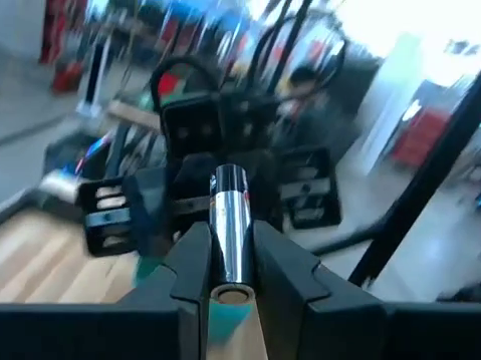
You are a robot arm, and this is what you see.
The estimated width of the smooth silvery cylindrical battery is 1.0 centimetres.
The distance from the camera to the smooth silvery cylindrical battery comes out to 9.9 centimetres.
